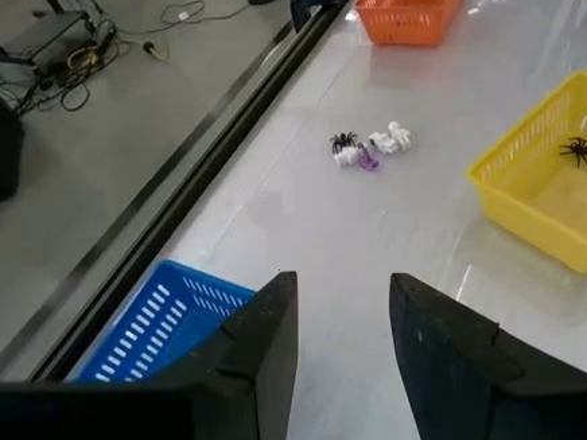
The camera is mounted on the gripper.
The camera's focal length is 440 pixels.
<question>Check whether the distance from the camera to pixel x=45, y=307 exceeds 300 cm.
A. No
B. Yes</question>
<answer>A</answer>
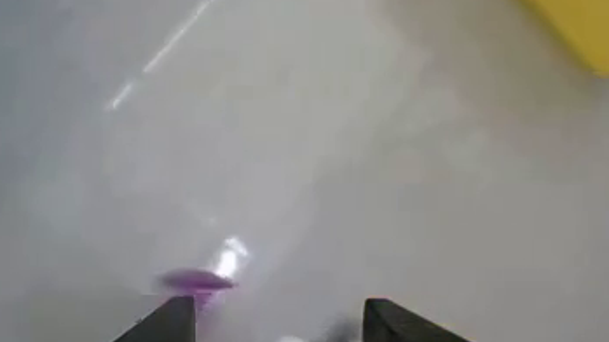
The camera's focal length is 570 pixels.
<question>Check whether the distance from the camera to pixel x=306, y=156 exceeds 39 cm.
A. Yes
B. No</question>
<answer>B</answer>
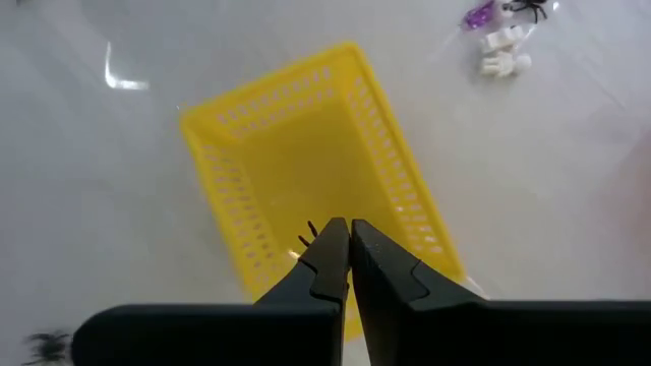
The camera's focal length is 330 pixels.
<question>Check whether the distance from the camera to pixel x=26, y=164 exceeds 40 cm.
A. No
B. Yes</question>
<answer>A</answer>
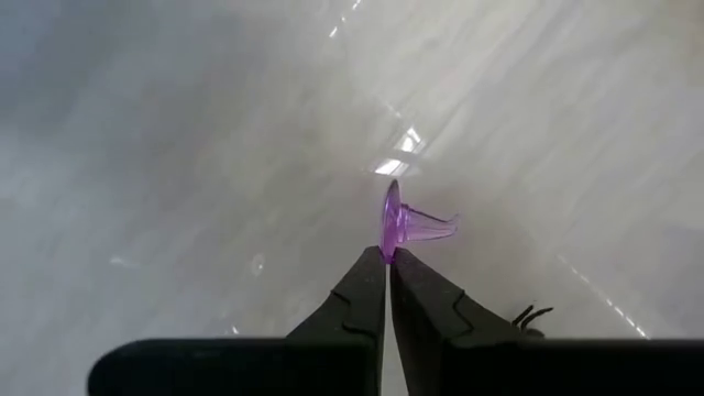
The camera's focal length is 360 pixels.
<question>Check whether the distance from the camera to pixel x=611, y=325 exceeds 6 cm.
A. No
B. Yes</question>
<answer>B</answer>
